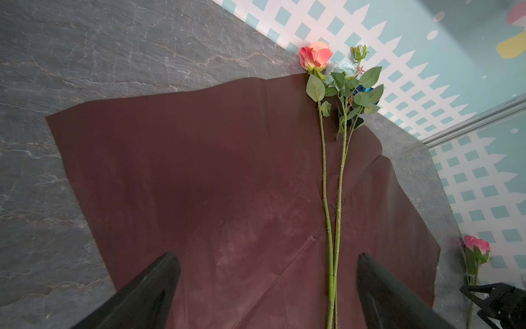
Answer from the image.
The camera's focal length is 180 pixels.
**Question:** In this view, is the broad serrated leaf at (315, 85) located to the left of the fingertips? Reply YES or NO.
**Answer:** NO

**Question:** what move in the camera's directions, left/right, up/down and forward/back, gets the flower stem at (320, 114) to where the broad serrated leaf at (315, 85) is? (Unit: cm) No need to be exact. Use signs: + is right and down and forward.
**Answer:** (-1, -6, 1)

